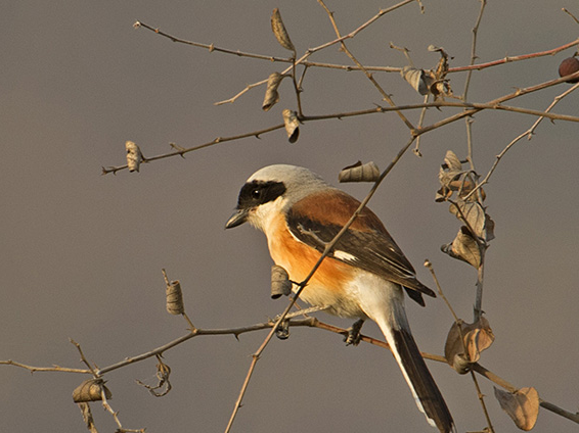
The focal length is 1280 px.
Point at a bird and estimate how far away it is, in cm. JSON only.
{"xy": [344, 267], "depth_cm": 64.6}
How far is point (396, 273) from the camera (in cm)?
62.6
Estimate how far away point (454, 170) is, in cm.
49.3
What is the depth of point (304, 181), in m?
0.716
